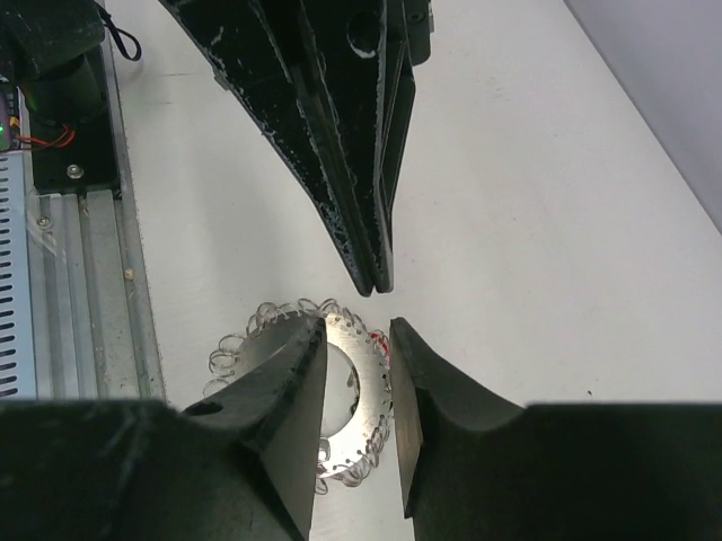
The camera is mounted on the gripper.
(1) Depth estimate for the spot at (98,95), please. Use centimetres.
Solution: 43.1 centimetres
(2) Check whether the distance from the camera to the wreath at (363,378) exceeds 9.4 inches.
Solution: yes
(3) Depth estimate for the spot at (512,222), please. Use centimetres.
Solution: 50.8 centimetres
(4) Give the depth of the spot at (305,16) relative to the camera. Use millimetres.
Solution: 95 millimetres
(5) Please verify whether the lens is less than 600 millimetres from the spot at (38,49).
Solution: yes
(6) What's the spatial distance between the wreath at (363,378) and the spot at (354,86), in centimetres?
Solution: 32.2 centimetres
